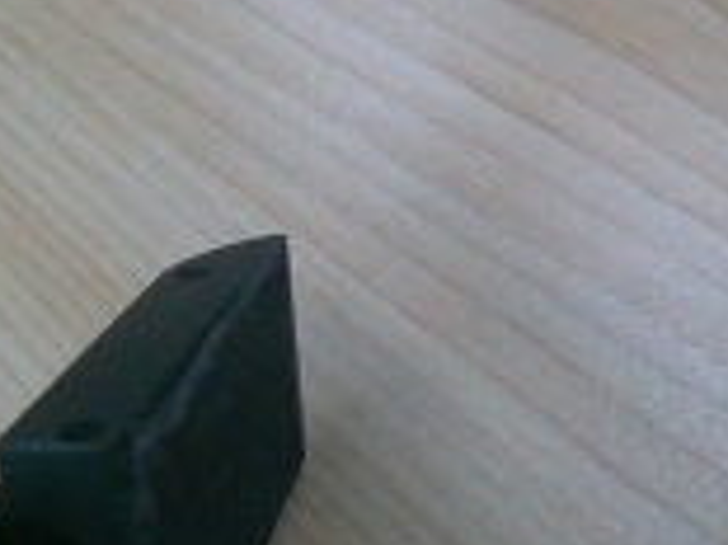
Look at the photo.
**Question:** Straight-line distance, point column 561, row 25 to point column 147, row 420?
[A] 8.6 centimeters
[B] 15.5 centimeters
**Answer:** [A]

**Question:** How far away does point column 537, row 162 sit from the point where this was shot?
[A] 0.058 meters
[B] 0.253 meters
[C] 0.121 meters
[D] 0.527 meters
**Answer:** [C]

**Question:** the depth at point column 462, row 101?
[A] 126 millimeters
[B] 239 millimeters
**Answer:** [A]

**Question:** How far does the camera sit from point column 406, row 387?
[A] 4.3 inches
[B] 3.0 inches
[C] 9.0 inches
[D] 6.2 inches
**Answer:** [A]

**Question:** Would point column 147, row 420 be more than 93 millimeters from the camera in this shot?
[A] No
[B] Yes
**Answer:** [A]

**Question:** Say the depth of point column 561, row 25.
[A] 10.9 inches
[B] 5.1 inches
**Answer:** [B]

